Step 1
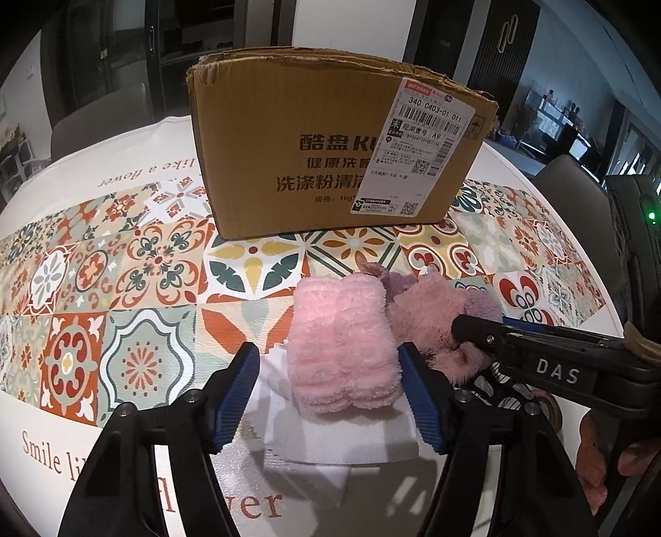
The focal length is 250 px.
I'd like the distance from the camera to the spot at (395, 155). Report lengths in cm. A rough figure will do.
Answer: around 17 centimeters
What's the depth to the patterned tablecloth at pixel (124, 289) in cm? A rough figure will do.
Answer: around 17 centimeters
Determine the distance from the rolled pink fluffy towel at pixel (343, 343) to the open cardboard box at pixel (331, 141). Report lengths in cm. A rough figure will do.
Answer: around 13 centimeters
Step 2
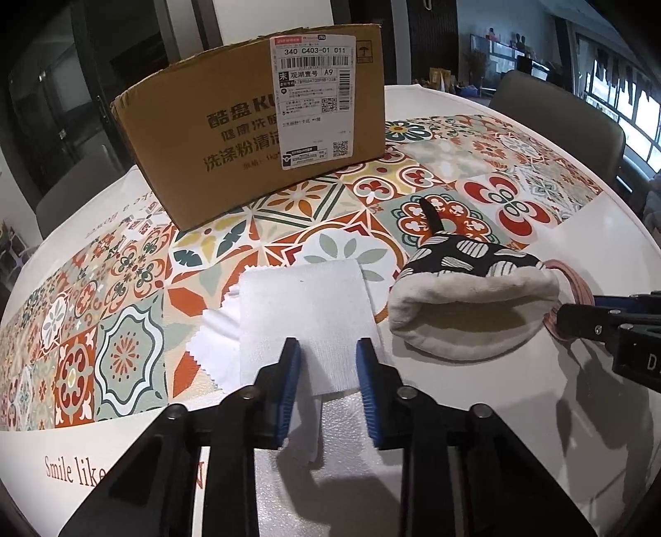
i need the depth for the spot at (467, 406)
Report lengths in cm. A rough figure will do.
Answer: around 10 centimeters
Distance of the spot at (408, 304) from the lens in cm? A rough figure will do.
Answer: around 11 centimeters
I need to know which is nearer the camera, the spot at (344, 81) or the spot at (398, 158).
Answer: the spot at (344, 81)
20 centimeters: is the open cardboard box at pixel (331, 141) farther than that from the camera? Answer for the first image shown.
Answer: no
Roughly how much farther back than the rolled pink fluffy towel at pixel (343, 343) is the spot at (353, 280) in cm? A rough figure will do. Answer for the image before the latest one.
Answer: around 3 centimeters
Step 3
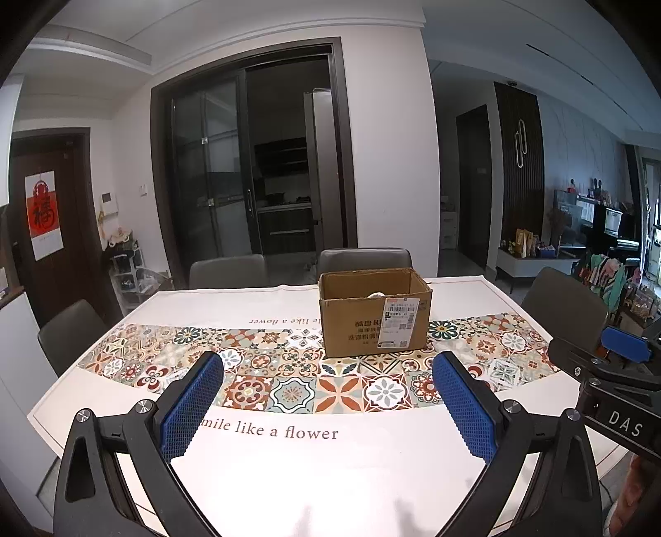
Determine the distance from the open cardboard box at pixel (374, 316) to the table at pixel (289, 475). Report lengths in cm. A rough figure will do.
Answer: around 34 centimeters
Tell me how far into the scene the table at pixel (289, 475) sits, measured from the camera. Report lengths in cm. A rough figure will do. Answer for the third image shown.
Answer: around 29 centimeters
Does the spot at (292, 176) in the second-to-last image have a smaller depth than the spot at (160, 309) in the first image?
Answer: no
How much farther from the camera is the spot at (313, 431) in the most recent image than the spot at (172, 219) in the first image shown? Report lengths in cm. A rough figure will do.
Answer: 15 centimeters
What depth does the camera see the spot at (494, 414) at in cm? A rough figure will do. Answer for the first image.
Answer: around 6 centimeters
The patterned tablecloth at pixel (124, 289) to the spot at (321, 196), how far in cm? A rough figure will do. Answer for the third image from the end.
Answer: around 19 centimeters
